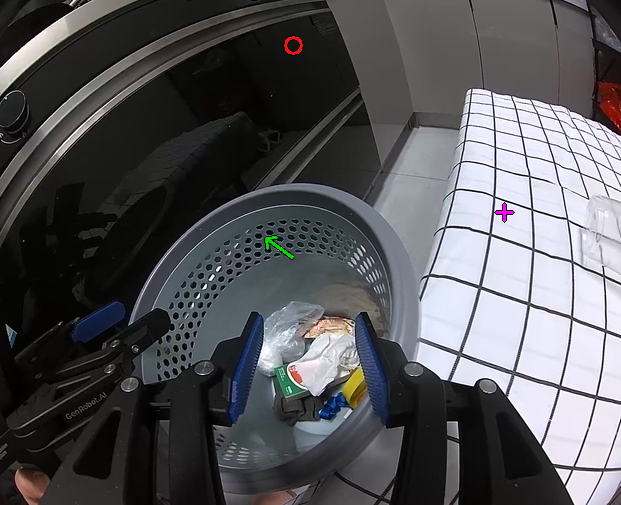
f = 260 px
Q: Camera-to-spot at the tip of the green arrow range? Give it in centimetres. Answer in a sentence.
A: Its depth is about 29.5cm.
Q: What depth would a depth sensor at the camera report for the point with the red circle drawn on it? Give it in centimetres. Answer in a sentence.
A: That's 37.9cm.
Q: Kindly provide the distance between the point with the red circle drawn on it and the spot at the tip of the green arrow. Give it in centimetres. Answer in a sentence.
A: The distance is about 39.9cm.
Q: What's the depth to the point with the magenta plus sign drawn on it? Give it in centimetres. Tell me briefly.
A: Around 16.4cm.
